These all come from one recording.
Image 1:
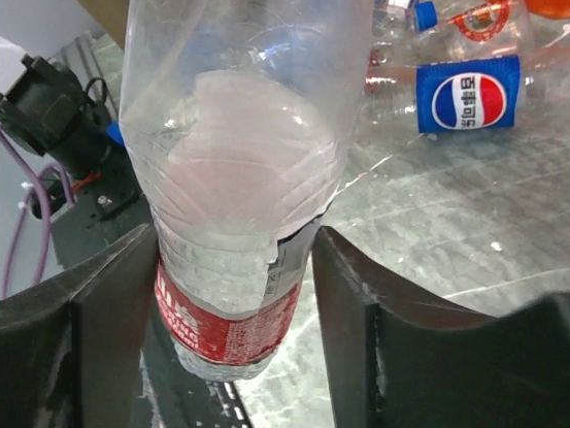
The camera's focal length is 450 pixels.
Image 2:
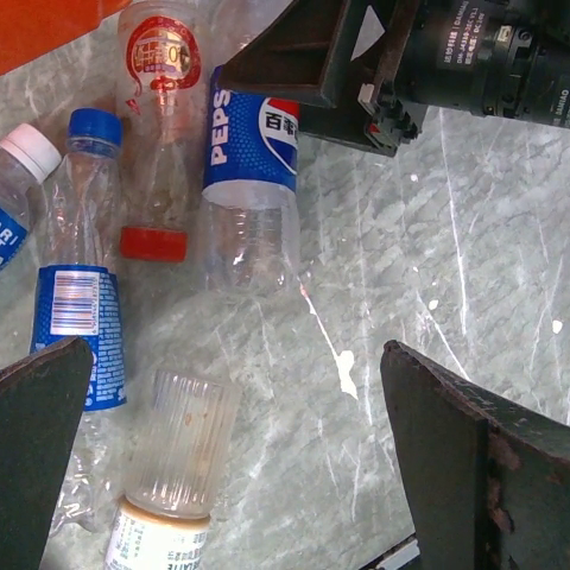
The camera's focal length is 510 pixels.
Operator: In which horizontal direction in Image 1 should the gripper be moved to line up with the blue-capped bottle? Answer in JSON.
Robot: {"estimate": "right"}
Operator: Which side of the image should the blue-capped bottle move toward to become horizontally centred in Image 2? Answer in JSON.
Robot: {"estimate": "right"}
